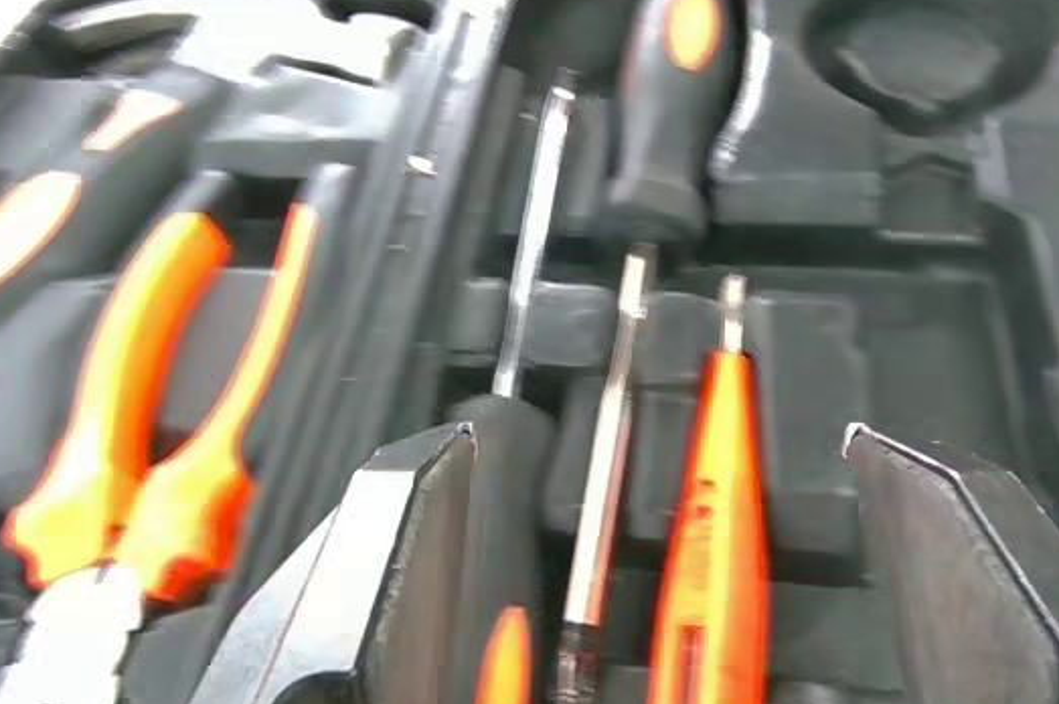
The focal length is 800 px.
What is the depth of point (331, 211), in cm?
17.5
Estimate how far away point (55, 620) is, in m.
0.136
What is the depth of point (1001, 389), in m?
0.153
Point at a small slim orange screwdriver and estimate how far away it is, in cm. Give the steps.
Position in the image: (705, 591)
Opposite edges: (664, 574), (769, 580)
Span in pixels = √((769 − 664)² + (580 − 574)²) = 105 px
Real span ≈ 1.7 cm
Distance = focal length × real span ÷ span in pixels = 800 × 1.7 ÷ 105 = 13.0 cm
